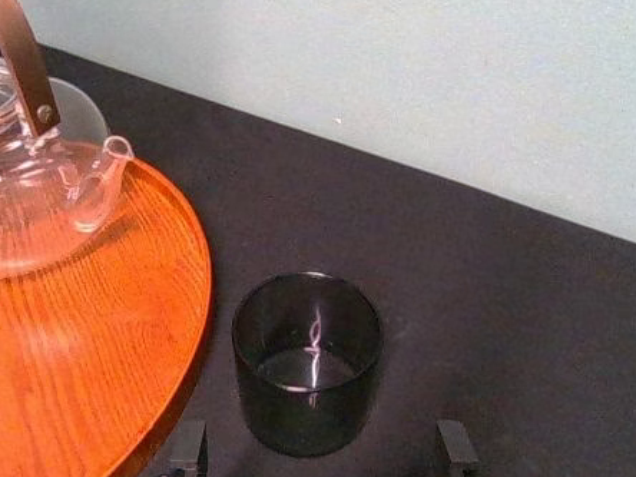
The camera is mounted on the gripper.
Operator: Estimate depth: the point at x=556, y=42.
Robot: The point at x=556, y=42 has a depth from the camera of 342 mm.
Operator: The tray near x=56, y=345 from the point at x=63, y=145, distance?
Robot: Measured point to point, the tray near x=56, y=345 and the point at x=63, y=145 are 111 mm apart.
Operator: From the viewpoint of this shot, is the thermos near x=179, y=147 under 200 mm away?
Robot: I can't spot any thermos.
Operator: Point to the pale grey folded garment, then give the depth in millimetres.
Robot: I can't tell, because I don't see any pale grey folded garment.
